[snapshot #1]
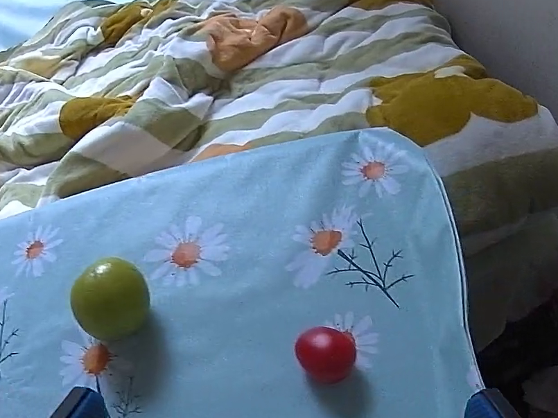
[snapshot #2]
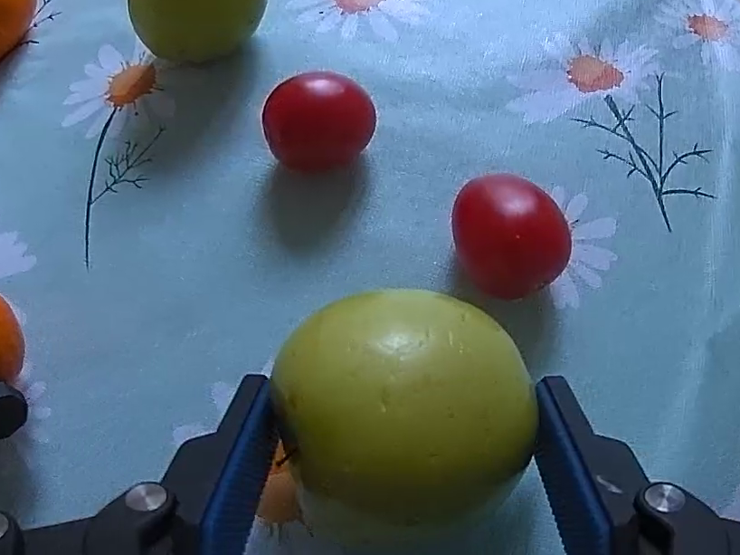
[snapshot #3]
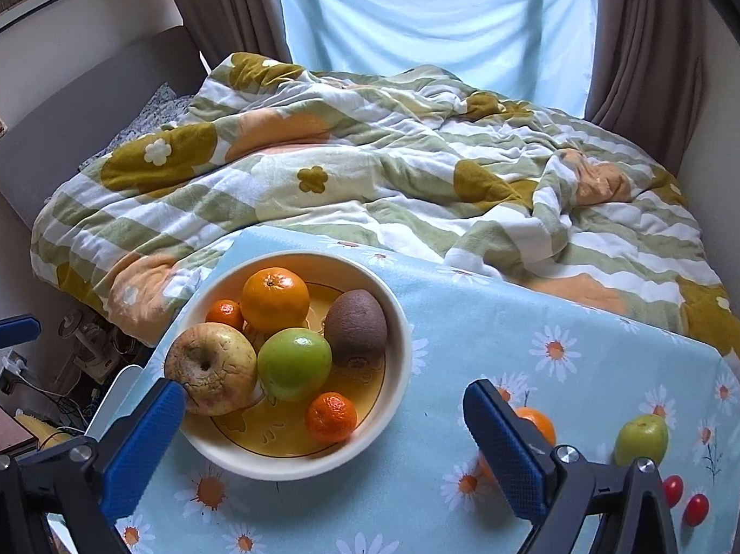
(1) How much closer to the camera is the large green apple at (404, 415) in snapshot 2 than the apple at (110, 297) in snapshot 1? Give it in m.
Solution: 0.148 metres
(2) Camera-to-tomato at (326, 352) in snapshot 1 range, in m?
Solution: 0.225 metres
